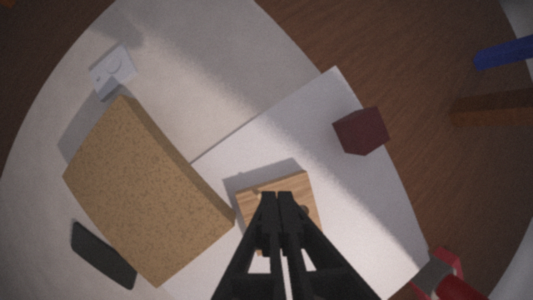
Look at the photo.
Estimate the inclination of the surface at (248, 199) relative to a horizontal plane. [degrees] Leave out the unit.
0

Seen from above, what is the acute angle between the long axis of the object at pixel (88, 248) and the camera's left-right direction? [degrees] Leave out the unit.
27

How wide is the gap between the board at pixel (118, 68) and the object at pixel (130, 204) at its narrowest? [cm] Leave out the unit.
3.3

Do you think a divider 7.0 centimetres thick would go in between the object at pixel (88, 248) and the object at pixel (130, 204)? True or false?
false

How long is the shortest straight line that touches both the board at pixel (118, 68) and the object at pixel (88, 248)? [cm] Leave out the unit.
20.7

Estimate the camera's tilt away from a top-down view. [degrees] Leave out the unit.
6

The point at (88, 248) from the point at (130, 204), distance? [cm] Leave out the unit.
17.4

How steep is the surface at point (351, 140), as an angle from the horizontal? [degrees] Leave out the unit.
90

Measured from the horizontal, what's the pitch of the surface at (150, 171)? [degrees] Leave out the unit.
0

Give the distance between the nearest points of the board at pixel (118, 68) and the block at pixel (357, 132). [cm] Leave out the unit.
27.6

